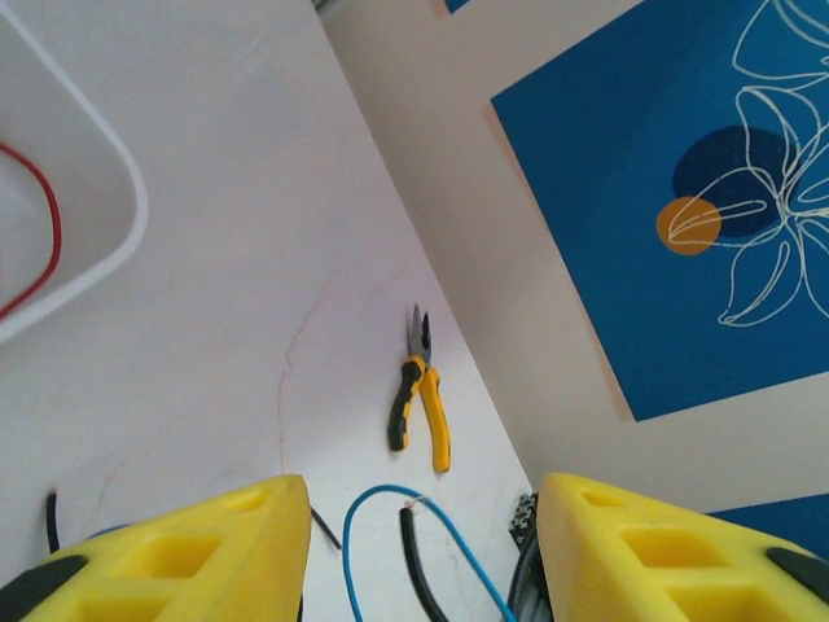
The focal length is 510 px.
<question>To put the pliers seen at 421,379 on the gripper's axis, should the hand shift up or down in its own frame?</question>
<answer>down</answer>
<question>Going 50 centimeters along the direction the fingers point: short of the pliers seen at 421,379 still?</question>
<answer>no</answer>
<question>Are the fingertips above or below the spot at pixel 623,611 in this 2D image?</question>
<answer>above</answer>
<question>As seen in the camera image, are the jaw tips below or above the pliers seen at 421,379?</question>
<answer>below</answer>
